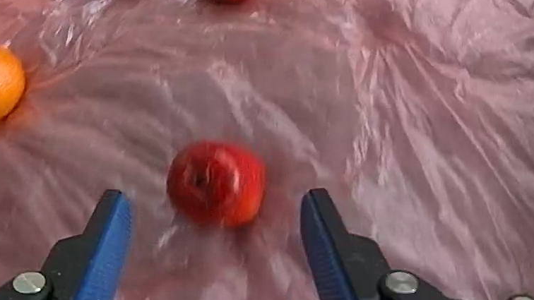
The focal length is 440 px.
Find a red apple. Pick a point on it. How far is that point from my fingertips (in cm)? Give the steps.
Where the fingertips would meet: pixel (217, 206), depth ~ 12.9 cm
Red apple: pixel (217, 181), depth ~ 14.6 cm
Forward = object depth - fingertip depth = 14.6 - 12.9 = 1.7 cm
Right of the fingertips ~ 0.0 cm
Down from the fingertips ~ -0.4 cm
Straight-line distance = sqrt(forward**2 + right**2 + down**2) = sqrt(1.7**2 + 0.0**2 + (-0.4)**2) = 1.7 cm
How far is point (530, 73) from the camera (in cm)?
15.7
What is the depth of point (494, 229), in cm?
12.5
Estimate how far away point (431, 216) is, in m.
0.135
